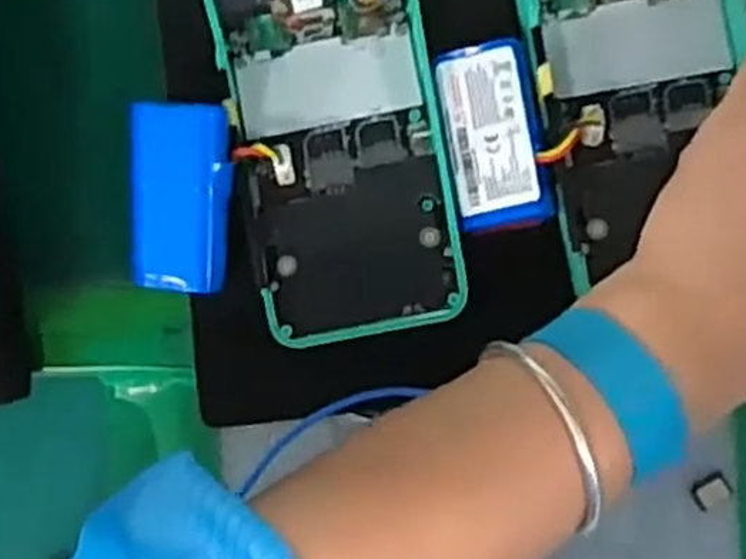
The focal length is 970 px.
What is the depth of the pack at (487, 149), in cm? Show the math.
Edges: (481, 43), (515, 228)
Real span ~ 6.8 cm
Span in pixels = sqrt((515 - 481)**2 + (228 - 43)**2) = 188 px
Distance from the camera = focal length * real span / span in pixels = 970 * 6.8 / 188 = 35.1 cm
